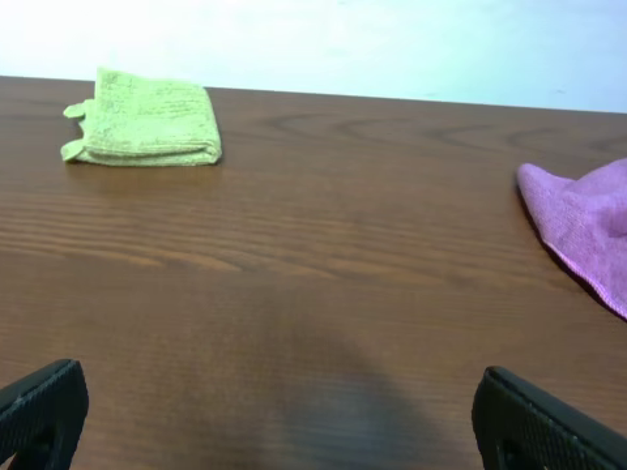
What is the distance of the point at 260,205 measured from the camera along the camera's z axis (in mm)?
387

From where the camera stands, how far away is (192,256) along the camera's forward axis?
32.8 cm

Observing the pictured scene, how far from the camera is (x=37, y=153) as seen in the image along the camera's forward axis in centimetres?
41.9

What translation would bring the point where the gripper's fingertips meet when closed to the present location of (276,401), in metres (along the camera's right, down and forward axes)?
(-0.013, 0.063, 0.151)

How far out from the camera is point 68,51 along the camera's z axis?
21.95 inches

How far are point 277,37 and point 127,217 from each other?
0.349 m

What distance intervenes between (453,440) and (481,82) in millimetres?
533

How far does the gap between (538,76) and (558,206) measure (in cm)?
29.8

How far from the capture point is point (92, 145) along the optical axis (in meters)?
0.379

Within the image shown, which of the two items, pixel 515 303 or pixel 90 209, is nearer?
pixel 515 303

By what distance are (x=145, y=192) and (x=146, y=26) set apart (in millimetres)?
298

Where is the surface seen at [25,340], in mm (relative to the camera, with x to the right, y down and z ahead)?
(-185, 68, 255)

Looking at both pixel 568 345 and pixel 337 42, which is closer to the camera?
pixel 568 345

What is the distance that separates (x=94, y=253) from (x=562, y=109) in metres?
0.633

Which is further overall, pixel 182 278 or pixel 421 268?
pixel 421 268

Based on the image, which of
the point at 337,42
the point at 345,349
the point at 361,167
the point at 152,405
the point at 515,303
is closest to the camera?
the point at 152,405

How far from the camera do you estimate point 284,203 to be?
0.393 metres

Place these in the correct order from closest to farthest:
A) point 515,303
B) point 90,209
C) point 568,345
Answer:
point 568,345 → point 515,303 → point 90,209

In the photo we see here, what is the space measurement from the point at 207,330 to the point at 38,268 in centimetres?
14.3

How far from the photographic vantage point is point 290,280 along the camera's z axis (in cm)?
32.1

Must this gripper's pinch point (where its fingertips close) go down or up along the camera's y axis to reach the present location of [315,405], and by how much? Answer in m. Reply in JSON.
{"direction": "down", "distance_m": 0.065}

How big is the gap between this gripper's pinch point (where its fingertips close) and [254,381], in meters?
0.170

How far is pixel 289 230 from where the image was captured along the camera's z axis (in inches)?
14.32

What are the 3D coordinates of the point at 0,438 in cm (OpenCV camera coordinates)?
(-5.1, 3.3, 6.4)

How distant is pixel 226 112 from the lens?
52.6cm

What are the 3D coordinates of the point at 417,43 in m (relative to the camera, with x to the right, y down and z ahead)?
(0.139, -0.260, 0.587)

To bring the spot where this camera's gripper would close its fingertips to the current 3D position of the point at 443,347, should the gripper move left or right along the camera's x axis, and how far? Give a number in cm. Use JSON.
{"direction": "right", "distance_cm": 9.4}
